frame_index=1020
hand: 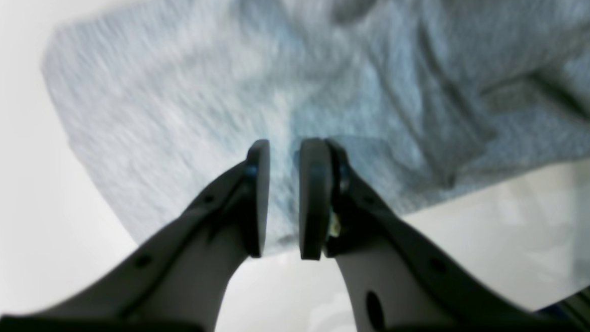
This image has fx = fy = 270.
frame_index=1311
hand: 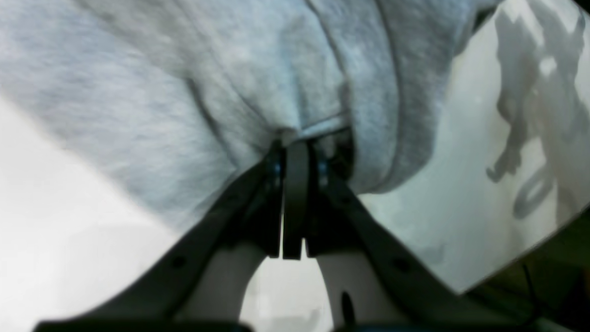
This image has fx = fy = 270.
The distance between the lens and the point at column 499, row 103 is 25 centimeters.
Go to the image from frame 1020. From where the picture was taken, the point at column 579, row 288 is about 18 centimeters away.
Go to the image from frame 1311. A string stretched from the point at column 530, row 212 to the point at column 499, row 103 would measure 12 centimeters.
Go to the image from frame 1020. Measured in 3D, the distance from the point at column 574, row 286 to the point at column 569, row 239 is 4 centimeters.
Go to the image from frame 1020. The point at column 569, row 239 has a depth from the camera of 18 centimeters.
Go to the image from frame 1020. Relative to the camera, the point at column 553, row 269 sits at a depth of 18 centimeters.
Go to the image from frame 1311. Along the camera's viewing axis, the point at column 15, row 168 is 14 centimeters out.
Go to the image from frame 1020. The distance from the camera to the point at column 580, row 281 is 18 centimeters.
